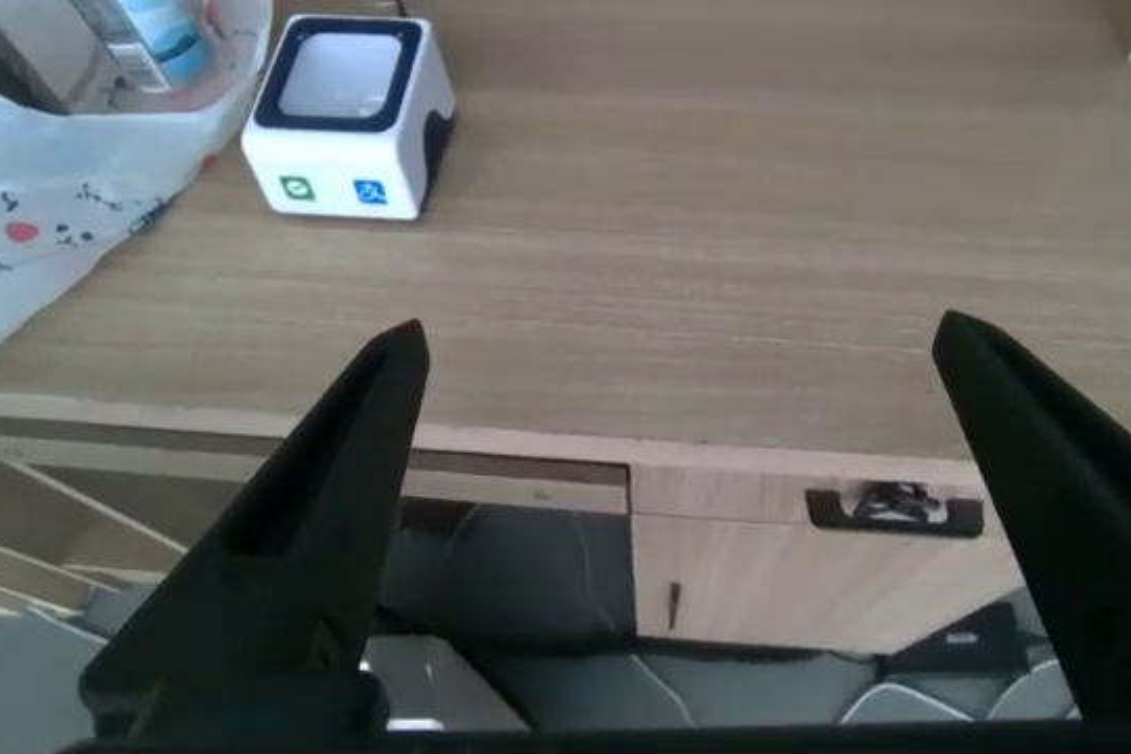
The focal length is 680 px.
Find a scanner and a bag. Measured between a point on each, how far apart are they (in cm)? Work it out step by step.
Scanner: pixel (348, 141), depth ≈ 38.7 cm
Bag: pixel (49, 210), depth ≈ 37.4 cm
Offset across the image ≈ 16.7 cm
Depth offset = 38.7 − 37.4 = 1.3 cm
Straight-line distance = √(offset across the image² + depth offset²) = √(16.7² + 1.3²) = 16.8 cm
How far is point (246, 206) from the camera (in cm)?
43.9
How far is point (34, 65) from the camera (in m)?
0.47
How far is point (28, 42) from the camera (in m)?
0.46
